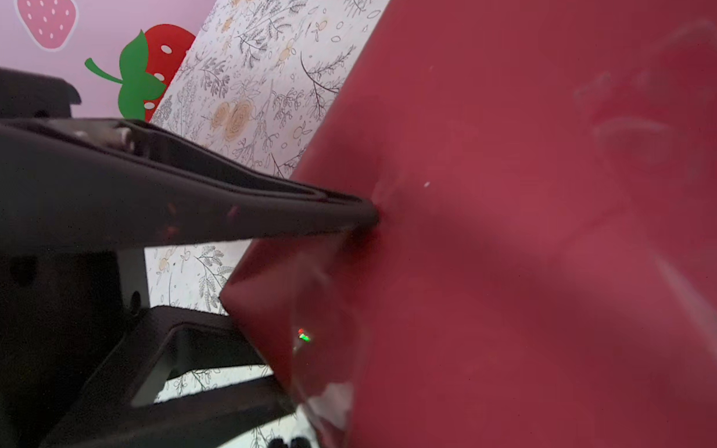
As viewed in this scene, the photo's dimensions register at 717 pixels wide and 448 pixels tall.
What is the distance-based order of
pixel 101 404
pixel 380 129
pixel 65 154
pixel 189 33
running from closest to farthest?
pixel 65 154 < pixel 101 404 < pixel 380 129 < pixel 189 33

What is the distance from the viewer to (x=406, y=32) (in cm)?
11.6

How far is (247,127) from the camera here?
32.2 centimetres

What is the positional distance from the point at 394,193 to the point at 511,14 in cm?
4.3

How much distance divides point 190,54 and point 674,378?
555 mm

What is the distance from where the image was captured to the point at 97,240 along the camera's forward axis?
0.07 m

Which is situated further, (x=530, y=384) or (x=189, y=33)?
(x=189, y=33)

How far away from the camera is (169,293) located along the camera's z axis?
300 millimetres

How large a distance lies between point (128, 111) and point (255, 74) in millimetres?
323

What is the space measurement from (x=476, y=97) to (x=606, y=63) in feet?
0.08

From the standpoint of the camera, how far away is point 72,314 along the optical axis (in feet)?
0.29

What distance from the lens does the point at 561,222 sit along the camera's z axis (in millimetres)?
71

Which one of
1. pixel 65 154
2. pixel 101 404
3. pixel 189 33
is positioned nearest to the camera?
pixel 65 154

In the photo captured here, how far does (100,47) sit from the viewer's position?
495mm

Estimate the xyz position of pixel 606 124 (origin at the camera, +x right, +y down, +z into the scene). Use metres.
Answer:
(0.040, -0.015, 0.073)

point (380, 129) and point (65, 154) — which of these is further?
point (380, 129)

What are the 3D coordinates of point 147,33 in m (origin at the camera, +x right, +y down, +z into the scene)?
(-0.302, -0.255, 0.522)

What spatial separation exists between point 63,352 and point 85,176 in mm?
49

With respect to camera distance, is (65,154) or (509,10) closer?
(65,154)

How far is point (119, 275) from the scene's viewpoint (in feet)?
0.35

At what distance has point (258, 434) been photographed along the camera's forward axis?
19.2 cm

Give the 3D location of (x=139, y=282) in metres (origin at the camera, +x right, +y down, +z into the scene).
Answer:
(-0.074, 0.018, 0.120)

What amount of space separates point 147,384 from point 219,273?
0.585ft
